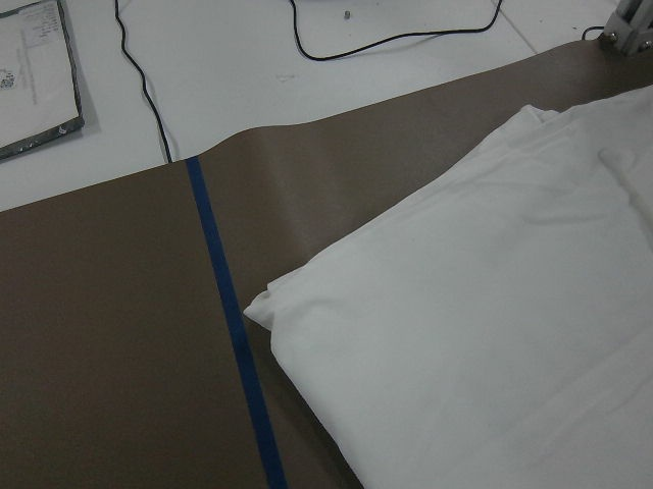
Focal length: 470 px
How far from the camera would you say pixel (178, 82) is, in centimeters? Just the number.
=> 56.1
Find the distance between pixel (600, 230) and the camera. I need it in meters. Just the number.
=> 0.322
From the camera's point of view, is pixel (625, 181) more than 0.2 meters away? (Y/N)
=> Y
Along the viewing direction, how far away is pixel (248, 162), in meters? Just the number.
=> 0.363
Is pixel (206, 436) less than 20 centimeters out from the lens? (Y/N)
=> N
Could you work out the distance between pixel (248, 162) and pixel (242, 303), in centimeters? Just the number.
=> 11.5
